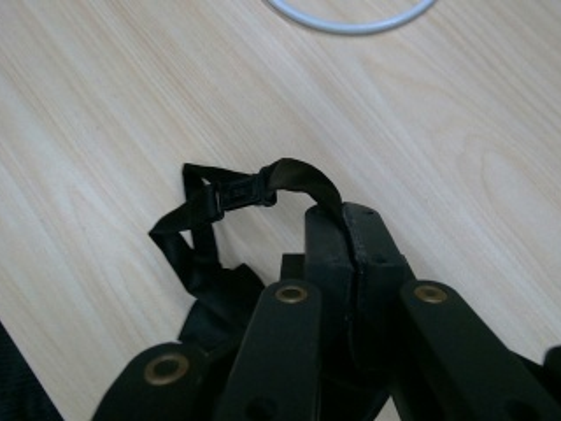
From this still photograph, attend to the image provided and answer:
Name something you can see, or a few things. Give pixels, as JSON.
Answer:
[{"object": "thin strap", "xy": [216, 199]}]

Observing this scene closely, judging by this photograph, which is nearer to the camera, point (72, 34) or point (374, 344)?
point (374, 344)

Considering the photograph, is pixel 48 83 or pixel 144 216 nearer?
pixel 144 216

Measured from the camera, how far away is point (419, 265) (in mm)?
196

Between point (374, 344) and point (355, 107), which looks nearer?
point (374, 344)

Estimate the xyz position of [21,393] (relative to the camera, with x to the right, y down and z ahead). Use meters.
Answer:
(-0.131, 0.093, 0.201)

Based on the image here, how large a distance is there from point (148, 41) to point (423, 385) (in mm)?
235

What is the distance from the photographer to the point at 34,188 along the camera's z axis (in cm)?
21.2

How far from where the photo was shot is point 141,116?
219 millimetres

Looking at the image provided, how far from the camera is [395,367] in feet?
0.257

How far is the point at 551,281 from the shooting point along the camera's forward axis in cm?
19.1

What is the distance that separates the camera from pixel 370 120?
0.700 ft

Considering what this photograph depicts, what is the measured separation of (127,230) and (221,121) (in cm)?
7.8

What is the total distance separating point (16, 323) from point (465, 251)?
231 mm

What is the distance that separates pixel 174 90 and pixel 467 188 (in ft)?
0.570

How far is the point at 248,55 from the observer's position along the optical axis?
0.225 meters

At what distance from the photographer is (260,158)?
0.211 metres

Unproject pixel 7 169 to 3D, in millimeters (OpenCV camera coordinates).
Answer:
(-148, -22, 215)
